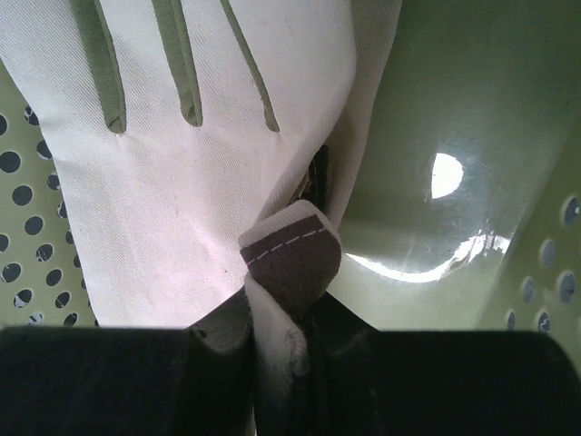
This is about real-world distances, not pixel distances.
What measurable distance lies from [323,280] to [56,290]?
14.2 centimetres

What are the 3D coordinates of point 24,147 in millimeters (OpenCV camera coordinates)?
(-105, -29, 139)

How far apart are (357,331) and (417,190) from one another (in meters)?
0.072

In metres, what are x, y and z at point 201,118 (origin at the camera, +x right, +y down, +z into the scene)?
(-0.031, -0.036, 0.124)

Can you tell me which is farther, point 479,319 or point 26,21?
point 479,319

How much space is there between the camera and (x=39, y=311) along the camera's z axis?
0.531ft

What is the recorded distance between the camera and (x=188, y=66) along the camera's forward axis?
0.379 ft

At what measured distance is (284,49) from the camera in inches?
4.05

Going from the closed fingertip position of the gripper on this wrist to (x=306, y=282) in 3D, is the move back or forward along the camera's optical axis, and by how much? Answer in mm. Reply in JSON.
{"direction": "back", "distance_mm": 59}

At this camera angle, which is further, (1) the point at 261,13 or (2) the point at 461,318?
(2) the point at 461,318

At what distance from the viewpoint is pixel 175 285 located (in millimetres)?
168

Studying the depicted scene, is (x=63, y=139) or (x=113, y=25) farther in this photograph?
(x=63, y=139)

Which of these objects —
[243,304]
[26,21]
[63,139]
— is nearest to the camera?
[243,304]

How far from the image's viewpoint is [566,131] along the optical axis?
0.109m

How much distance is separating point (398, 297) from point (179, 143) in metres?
0.113

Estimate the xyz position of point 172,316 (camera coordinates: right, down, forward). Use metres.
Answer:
(-0.059, 0.047, 0.177)

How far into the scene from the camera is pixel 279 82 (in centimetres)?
10.9

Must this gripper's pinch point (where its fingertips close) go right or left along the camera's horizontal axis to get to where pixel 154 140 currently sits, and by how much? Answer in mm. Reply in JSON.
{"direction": "left", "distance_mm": 49}

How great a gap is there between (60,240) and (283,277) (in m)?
0.127

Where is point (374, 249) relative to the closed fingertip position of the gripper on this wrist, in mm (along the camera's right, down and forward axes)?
(38, -8, 2)

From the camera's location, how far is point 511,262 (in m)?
0.135

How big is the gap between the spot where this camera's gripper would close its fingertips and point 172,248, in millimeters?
52

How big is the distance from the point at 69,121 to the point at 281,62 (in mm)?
87

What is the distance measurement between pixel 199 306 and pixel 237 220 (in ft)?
0.183

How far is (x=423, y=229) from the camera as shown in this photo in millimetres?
140

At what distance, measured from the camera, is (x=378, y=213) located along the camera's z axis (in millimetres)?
142

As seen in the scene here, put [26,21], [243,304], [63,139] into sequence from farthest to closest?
[63,139] → [26,21] → [243,304]
